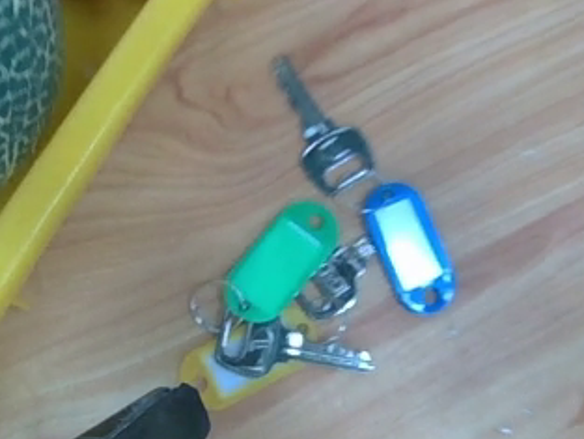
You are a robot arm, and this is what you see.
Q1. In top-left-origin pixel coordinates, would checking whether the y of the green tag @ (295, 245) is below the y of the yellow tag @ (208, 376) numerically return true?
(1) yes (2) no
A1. 1

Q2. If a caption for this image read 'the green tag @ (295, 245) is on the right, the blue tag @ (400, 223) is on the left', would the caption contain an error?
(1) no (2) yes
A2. 2

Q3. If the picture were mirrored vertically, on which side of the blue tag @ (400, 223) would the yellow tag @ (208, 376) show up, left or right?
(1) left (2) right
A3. 1

